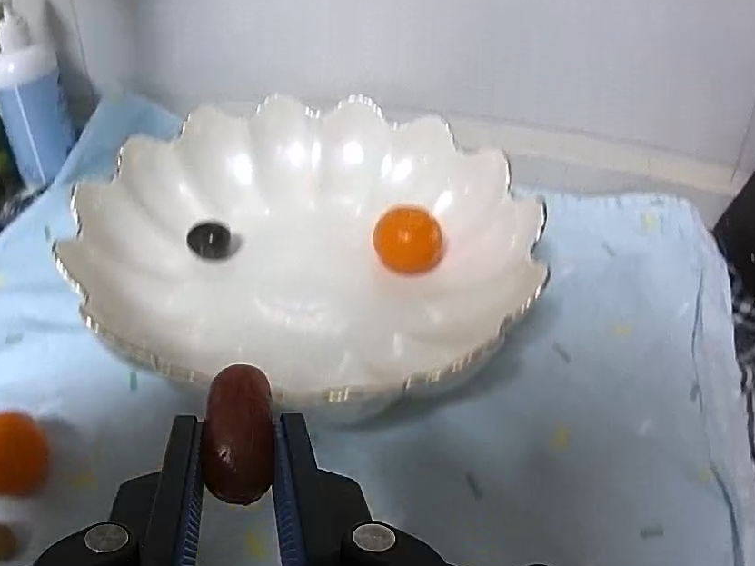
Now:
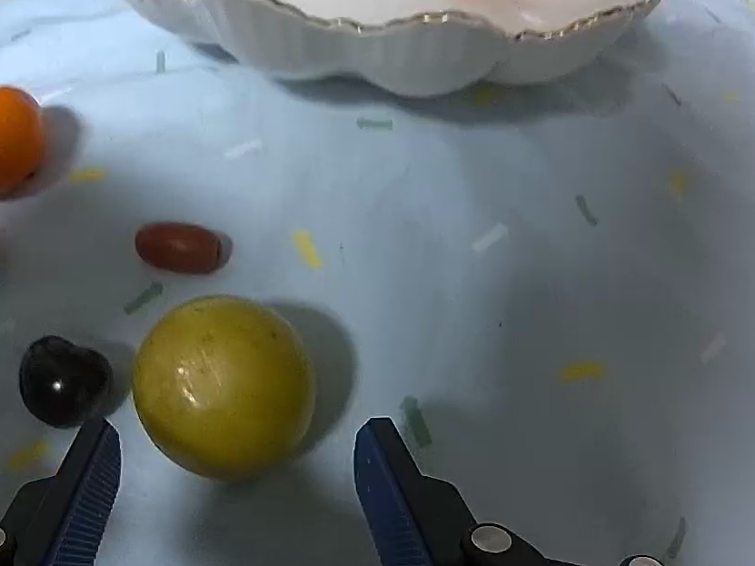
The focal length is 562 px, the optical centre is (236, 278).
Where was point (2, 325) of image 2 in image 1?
out of view
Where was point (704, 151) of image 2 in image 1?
[588, 399]
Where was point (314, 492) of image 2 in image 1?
out of view
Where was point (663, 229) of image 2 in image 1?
[542, 484]
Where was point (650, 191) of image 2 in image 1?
[533, 453]
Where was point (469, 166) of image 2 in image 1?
[378, 464]
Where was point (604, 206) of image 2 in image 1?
[490, 478]
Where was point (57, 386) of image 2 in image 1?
out of view
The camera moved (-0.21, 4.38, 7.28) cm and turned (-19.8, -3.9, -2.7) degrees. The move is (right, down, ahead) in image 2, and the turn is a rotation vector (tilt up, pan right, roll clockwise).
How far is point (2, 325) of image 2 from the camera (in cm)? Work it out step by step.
Same point in image 1: out of view, so can't triangulate
Depth by eye ≈ 18.2 cm
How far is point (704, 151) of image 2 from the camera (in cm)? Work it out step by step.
Same point in image 1: (588, 399)
Lens distortion: too large to triangulate
Depth by eye ≈ 18.5 cm
